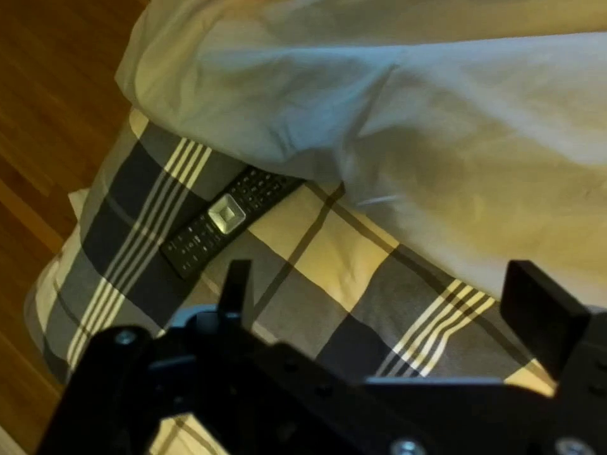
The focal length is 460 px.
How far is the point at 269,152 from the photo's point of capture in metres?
0.428

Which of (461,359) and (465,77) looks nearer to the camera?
(465,77)

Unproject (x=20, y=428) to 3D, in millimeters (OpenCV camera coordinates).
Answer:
(-1004, 715, 1610)

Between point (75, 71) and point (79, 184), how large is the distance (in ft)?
1.073

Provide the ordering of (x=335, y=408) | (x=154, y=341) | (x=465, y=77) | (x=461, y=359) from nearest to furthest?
(x=335, y=408), (x=154, y=341), (x=465, y=77), (x=461, y=359)

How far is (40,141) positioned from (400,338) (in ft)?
4.425

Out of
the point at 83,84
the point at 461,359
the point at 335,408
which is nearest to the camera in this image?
the point at 335,408

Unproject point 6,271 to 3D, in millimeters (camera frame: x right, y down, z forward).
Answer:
(-992, 147, 1514)

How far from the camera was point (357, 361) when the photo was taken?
462 mm

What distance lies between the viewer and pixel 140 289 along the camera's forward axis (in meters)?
0.536

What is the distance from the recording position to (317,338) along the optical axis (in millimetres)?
473

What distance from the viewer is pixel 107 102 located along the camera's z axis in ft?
4.254

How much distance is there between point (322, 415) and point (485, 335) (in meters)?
0.388

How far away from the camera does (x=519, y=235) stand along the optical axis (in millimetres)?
394

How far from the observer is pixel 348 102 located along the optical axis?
39.3 centimetres

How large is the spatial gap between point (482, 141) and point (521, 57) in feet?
0.225

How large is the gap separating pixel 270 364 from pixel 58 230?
152.7 centimetres

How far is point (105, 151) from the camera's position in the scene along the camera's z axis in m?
1.323

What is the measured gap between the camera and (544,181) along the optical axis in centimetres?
37.0

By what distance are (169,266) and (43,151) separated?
1114mm

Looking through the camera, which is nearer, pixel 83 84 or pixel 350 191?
pixel 350 191

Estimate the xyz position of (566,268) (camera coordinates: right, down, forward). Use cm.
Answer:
(21.7, 3.4, 39.2)
